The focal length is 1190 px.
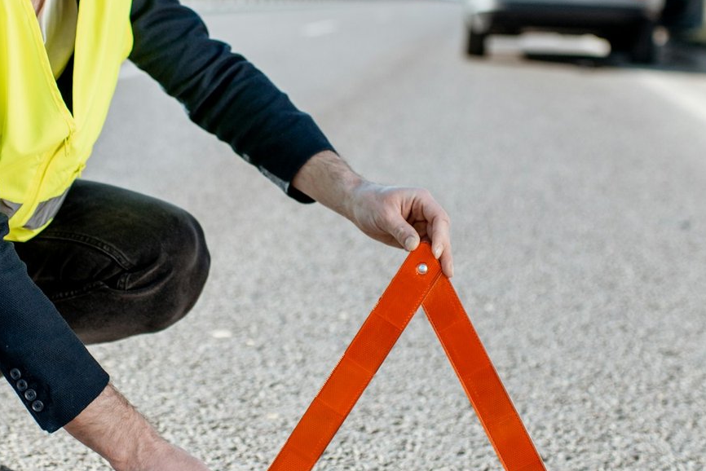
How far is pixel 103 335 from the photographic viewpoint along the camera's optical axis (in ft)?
7.66

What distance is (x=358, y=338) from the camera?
190 centimetres

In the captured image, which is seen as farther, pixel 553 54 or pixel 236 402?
pixel 553 54

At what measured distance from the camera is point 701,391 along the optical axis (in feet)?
9.86

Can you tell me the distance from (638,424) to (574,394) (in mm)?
205

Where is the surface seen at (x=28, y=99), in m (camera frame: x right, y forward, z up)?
(-0.53, 1.91, 0.22)

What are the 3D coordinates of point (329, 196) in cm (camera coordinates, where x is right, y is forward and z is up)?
(-4, 217, 7)

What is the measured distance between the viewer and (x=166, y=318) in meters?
2.36

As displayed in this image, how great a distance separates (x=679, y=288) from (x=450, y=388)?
1336 mm

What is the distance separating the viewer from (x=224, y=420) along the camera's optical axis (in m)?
2.60

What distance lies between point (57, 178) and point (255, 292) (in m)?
1.64

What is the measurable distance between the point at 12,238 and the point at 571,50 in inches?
619

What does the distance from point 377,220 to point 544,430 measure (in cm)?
87

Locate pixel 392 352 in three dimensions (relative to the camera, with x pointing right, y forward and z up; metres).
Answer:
(0.10, 3.24, -0.31)

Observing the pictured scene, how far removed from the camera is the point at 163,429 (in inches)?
99.7

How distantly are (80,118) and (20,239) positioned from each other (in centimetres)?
30

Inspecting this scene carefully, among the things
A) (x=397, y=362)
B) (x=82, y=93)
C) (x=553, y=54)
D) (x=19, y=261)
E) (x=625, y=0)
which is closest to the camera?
(x=19, y=261)

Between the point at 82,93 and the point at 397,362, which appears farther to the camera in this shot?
the point at 397,362

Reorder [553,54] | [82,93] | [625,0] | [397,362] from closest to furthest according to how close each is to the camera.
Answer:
[82,93], [397,362], [625,0], [553,54]

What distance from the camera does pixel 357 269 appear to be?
4007 mm

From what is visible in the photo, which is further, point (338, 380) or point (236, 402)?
point (236, 402)

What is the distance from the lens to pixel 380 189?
2.07 meters

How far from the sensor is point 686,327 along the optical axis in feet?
11.6
